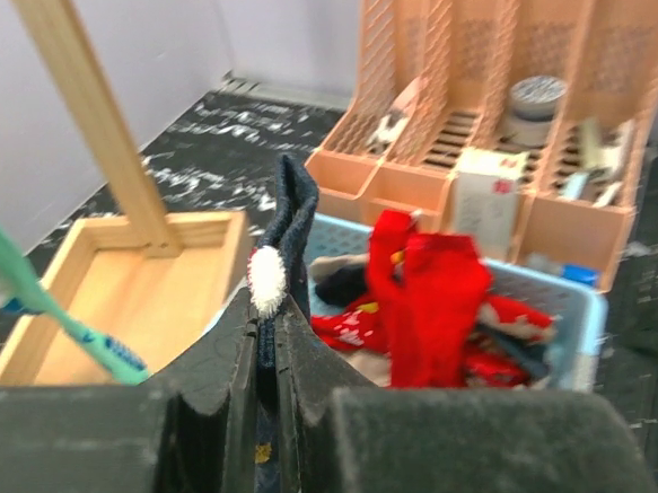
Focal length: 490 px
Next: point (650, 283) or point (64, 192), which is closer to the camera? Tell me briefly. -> The closer one is point (650, 283).
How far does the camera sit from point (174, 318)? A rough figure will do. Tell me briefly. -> Somewhere near 546 mm.
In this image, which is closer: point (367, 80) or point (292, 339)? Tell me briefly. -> That's point (292, 339).
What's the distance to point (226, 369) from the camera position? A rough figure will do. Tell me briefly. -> That's 85 mm.
